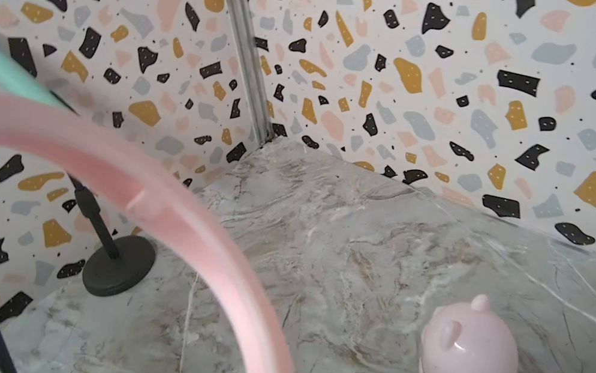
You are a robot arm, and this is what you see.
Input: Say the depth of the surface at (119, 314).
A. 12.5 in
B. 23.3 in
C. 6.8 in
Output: B
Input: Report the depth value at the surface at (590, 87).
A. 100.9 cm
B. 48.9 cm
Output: B
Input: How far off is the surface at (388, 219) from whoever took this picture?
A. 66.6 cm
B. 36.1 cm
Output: A
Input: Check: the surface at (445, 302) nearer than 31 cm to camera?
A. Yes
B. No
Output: B
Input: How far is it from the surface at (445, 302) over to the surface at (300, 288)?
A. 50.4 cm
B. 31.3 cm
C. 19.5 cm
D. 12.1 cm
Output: C
